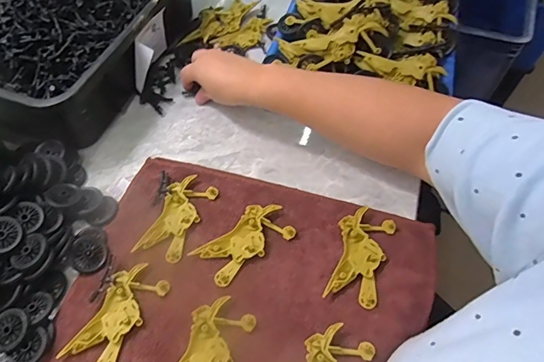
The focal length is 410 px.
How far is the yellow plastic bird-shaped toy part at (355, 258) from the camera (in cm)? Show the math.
Opposite edges: (389, 219), (365, 309)
Real span ≈ 9.4 cm
Apparent span = √((389 - 365)² + (309 - 219)²) = 93 px
Depth = focal length · real span / apparent span = 410 · 9.4 / 93 = 41.4 cm
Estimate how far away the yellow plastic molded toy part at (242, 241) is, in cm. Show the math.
Opposite edges: (214, 282), (292, 226)
Real span ≈ 10.1 cm
Apparent span = √((292 - 214)² + (282 - 226)²) = 96 px
Depth = focal length · real span / apparent span = 410 · 10.1 / 96 = 43.1 cm
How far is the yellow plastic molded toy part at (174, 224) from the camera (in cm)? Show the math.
Opposite edges: (131, 251), (218, 189)
Real span ≈ 11.8 cm
Apparent span = √((218 - 131)² + (251 - 189)²) = 107 px
Depth = focal length · real span / apparent span = 410 · 11.8 / 107 = 45.2 cm
